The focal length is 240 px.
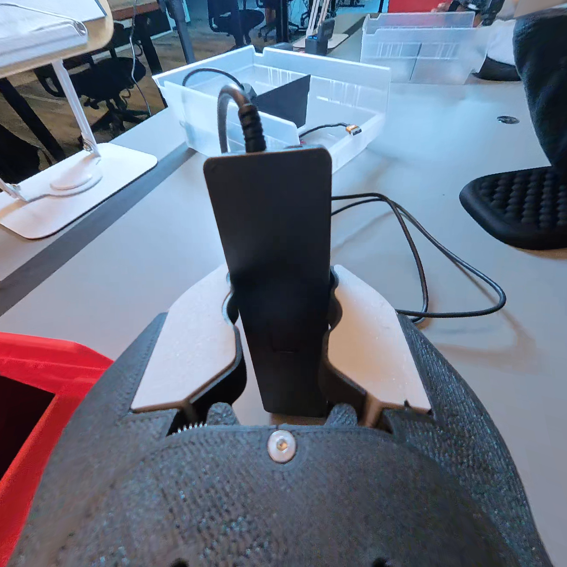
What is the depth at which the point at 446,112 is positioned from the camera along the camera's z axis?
47.5cm

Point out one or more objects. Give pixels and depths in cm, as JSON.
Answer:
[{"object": "grey tabletop", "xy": [122, 270], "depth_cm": 27.8}, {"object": "flat black rectangular USB hub", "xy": [268, 214], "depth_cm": 9.0}]

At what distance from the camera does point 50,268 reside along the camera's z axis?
28.3 cm

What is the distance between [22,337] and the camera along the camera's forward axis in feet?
0.389

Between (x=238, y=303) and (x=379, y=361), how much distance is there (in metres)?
0.067

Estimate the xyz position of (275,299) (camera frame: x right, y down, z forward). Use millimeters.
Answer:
(-4, 7, 111)

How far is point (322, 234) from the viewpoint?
0.306 feet

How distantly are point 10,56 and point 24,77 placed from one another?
4.607 meters

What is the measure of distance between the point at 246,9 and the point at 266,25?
2.423 feet

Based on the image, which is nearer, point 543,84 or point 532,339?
point 532,339

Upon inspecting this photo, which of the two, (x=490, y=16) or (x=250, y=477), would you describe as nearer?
(x=250, y=477)

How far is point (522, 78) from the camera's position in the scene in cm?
25.4

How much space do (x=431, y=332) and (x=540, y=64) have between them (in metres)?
0.285

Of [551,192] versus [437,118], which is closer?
[551,192]

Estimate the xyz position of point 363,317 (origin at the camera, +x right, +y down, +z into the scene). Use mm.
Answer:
(30, 13, 90)

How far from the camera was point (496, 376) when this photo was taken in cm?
19.4

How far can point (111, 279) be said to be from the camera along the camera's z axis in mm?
270

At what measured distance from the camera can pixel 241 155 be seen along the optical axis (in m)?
0.080
